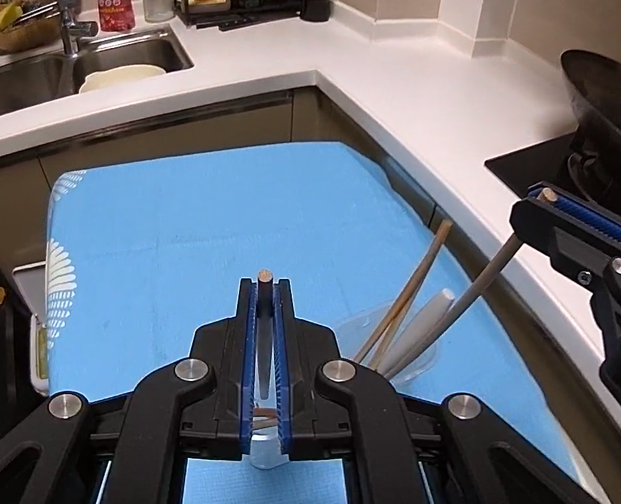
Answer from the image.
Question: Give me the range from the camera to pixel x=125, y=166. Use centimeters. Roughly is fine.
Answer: 58 centimeters

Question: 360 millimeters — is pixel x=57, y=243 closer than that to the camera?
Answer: No

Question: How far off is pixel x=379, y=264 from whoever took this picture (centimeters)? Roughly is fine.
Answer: 51 centimeters

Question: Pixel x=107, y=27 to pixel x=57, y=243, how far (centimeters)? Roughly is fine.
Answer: 78 centimeters

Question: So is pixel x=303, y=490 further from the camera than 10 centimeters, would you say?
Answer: Yes

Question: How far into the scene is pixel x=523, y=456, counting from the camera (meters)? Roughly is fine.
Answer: 0.06 meters

